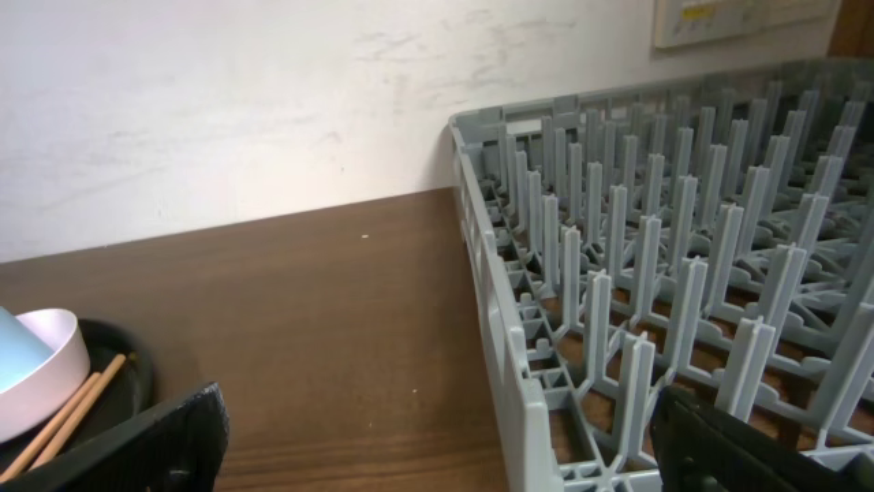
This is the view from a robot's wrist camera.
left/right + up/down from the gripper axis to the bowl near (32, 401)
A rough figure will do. Left 0.29 meters and down 0.16 meters
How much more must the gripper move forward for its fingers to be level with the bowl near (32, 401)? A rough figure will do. 0.17 meters
